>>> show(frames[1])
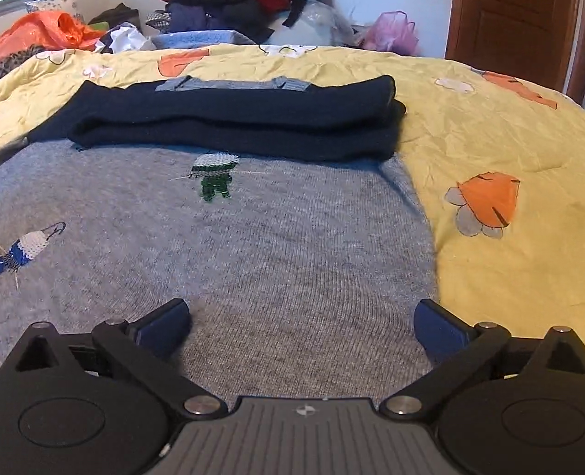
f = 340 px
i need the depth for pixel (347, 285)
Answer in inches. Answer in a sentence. That's 6.1 inches.
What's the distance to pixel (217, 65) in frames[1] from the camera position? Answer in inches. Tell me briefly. About 18.7 inches from the camera.
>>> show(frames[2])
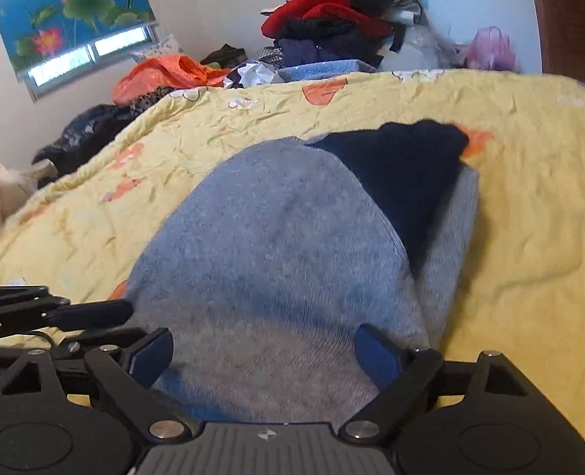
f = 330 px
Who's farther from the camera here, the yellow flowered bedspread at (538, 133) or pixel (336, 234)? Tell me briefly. Probably the yellow flowered bedspread at (538, 133).
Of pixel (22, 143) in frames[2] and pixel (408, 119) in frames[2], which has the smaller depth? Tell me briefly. pixel (408, 119) in frames[2]
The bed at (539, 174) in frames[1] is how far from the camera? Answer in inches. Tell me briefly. About 9.5 inches.
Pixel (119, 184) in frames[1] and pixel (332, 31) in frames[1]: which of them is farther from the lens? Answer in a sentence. Pixel (332, 31) in frames[1] is deeper.
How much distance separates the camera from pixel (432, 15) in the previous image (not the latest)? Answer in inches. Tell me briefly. 67.4 inches, roughly.
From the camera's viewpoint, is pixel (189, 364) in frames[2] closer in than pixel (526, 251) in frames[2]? Yep
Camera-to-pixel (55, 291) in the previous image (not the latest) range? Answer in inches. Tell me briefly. Depth: 5.9 inches.
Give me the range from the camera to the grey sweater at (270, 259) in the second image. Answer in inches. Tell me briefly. About 7.3 inches from the camera.
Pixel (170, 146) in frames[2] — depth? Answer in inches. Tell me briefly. About 22.2 inches from the camera.
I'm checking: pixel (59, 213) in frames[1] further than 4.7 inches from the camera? Yep
